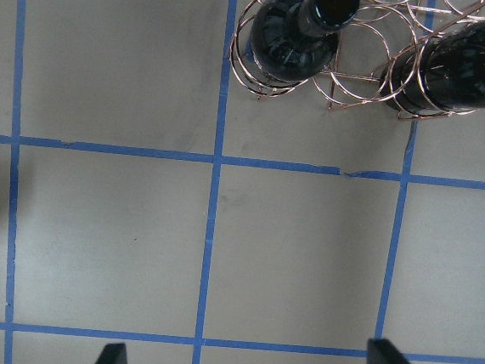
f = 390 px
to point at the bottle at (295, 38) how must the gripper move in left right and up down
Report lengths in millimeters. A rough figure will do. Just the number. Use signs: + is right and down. +44, -164
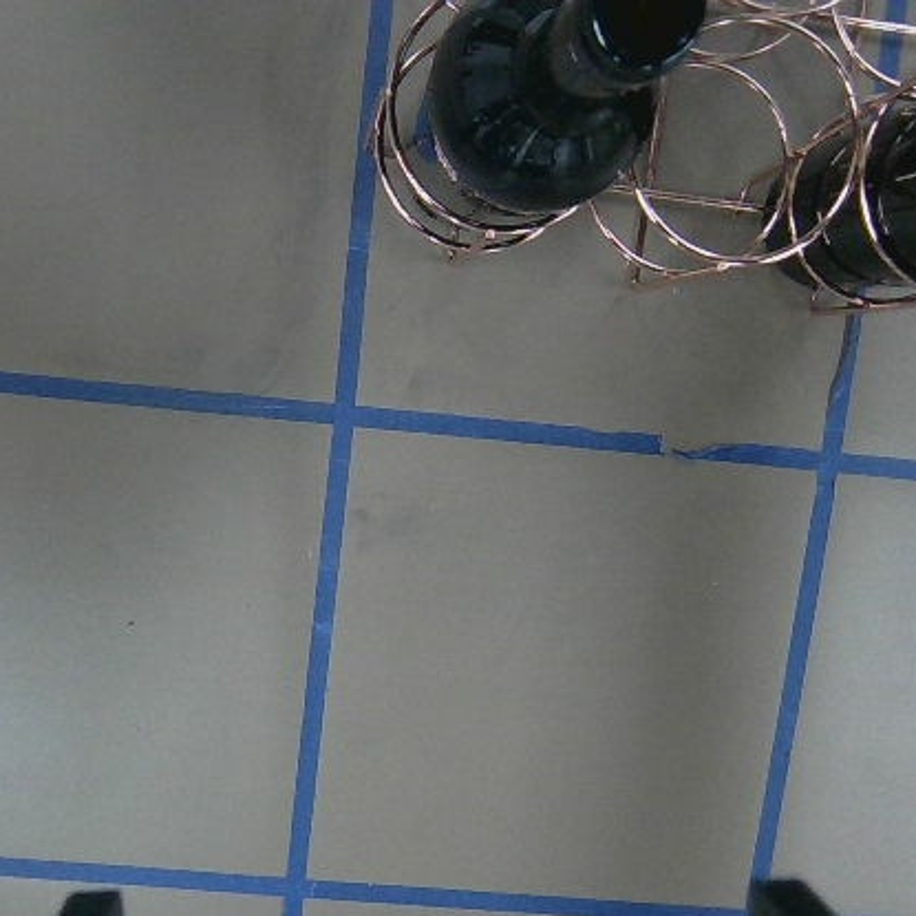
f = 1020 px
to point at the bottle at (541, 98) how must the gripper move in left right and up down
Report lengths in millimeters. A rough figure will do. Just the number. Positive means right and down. +39, -165
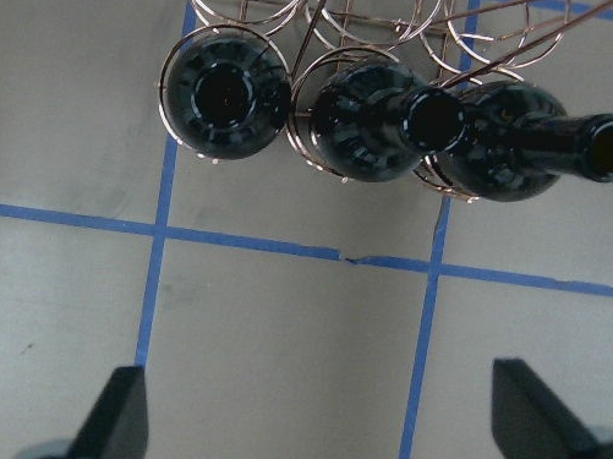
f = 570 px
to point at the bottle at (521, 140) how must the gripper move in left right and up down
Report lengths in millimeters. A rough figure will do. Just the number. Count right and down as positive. +114, -60
